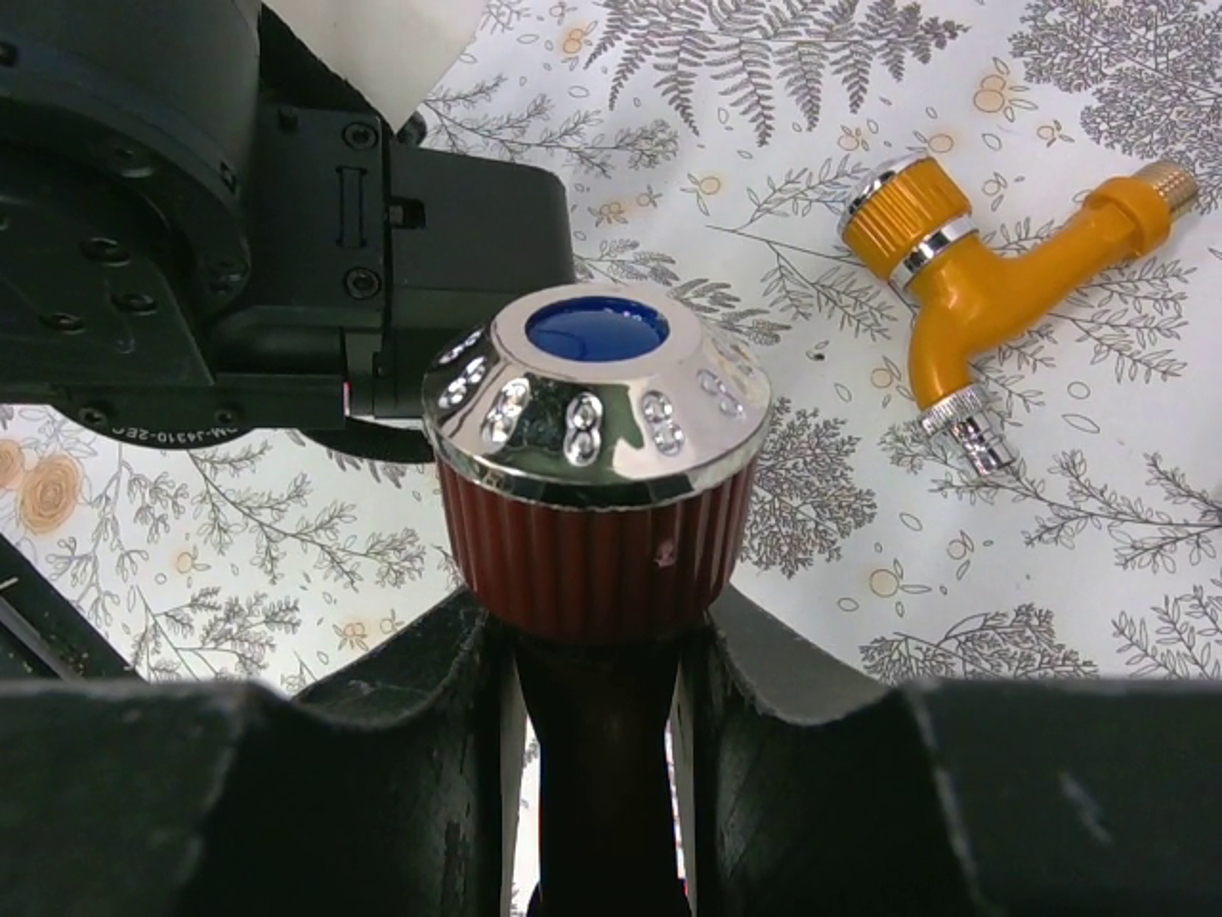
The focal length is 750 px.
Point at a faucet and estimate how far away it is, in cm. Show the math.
Pixel: (905, 220)
Edge pixels: (871, 173), (1057, 303)
Size in pixels = √((1057 − 871)² + (303 − 173)²) = 227 px
Physical size ≈ 7.3 cm
Distance = focal length × physical size ÷ size in pixels = 750 × 7.3 ÷ 227 = 24.1 cm
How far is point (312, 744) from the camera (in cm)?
4.1
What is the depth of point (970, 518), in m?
0.24
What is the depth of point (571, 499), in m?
0.07
